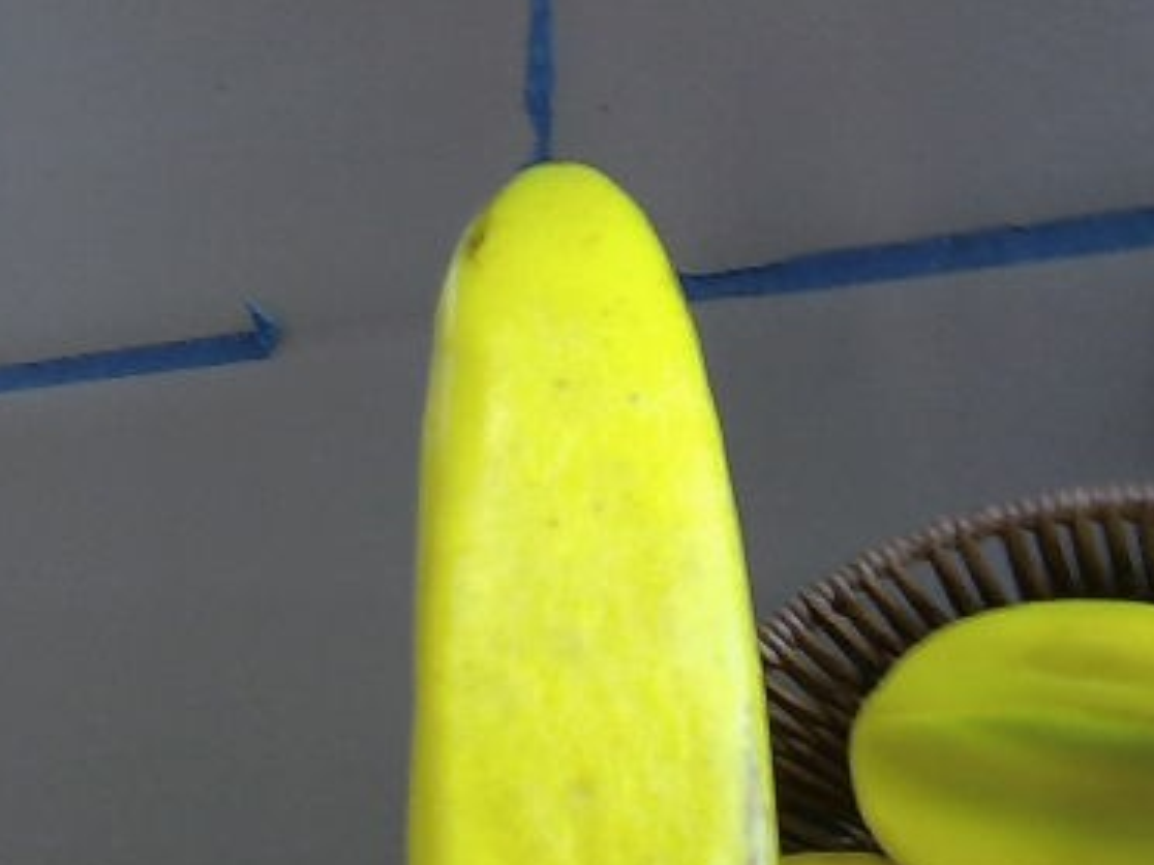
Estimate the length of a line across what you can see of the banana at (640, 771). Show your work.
True size: about 2.8 cm
Edges: (414, 771), (767, 771)
Apparent size = 767 - 414 = 353 px
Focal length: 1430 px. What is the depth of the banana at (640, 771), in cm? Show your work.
Distance = focal length * true size / apparent size = 1430 * 2.8 / 353 = 11.3 cm
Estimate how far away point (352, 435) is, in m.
0.445
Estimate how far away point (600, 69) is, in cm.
42.7
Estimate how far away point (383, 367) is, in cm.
44.3
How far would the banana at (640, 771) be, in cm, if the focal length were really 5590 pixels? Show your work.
Distance = focal length * true size / apparent size = 5590 * 2.8 / 353 = 44.3 cm
